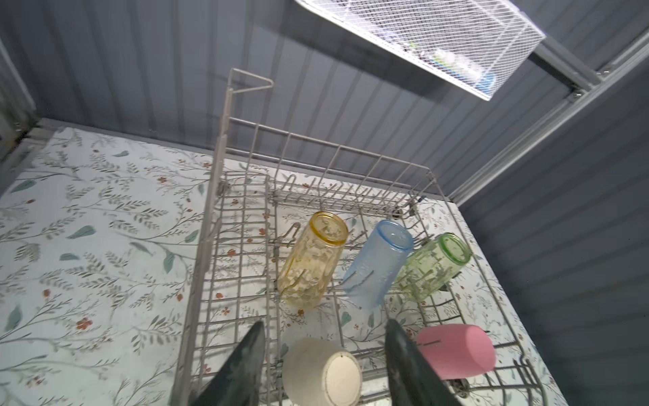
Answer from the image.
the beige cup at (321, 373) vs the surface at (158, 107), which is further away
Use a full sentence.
Between the beige cup at (321, 373) and the surface at (158, 107), the object deeper in the scene is the surface at (158, 107).
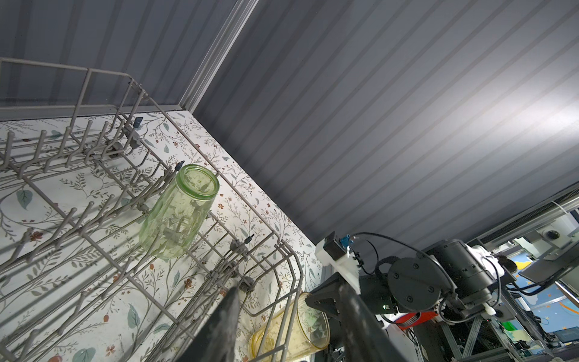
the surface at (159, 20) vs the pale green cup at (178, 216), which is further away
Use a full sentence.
Between the surface at (159, 20) and the pale green cup at (178, 216), the object deeper in the scene is the surface at (159, 20).
